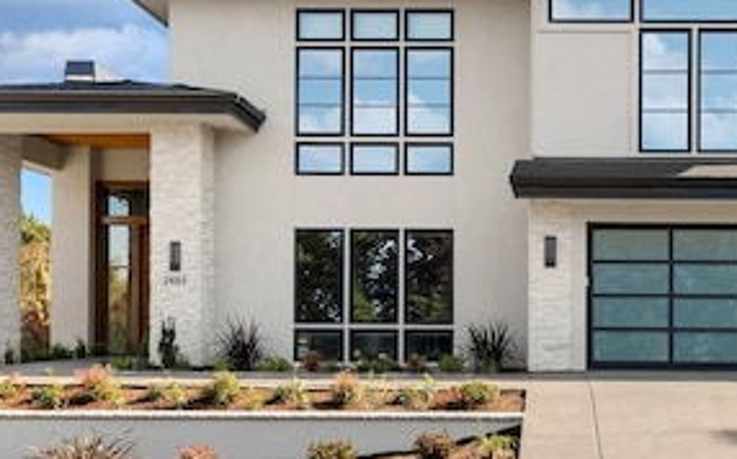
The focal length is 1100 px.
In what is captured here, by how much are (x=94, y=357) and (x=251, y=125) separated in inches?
228

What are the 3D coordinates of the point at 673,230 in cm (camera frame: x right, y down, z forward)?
(508, 2, 1781)

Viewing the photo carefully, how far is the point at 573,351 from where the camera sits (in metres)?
17.7

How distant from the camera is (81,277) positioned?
22389mm

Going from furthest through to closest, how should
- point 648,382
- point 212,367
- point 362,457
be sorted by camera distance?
point 212,367
point 648,382
point 362,457

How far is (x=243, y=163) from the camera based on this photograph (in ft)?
66.2

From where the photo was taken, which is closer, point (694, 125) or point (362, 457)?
point (362, 457)

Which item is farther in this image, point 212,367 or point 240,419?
point 212,367

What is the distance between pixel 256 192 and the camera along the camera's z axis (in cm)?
2013

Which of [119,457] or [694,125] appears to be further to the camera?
[694,125]

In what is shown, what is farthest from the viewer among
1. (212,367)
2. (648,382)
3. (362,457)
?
(212,367)

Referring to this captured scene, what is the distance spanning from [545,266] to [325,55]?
579 centimetres

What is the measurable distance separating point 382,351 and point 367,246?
191 cm

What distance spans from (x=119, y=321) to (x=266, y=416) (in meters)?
9.99

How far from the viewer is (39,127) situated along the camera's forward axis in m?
19.2

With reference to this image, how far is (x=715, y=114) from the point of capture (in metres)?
17.9

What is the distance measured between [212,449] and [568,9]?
9.39 metres

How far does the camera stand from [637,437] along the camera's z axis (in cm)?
1212

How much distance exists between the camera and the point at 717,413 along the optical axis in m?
13.3

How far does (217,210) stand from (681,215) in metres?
8.21

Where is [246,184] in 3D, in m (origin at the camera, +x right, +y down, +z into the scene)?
(-2.15, -0.81, 20.17)

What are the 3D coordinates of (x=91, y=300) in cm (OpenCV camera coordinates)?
(-531, 137, 2233)

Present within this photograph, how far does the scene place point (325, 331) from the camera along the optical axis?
65.4 ft
